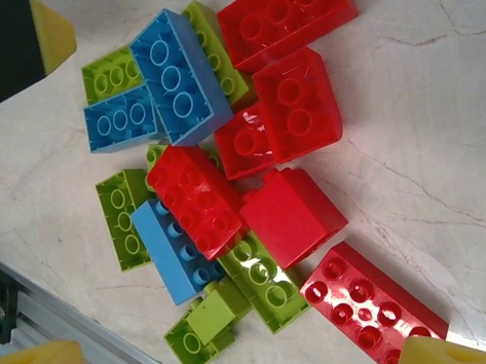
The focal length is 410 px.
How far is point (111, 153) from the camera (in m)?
0.299
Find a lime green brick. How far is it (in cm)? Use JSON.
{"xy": [271, 288], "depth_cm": 22.6}
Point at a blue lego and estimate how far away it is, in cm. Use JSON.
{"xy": [125, 120], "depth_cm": 25.6}
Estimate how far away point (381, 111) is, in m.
0.196
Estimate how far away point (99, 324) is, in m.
0.331
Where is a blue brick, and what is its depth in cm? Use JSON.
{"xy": [191, 102], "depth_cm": 20.4}
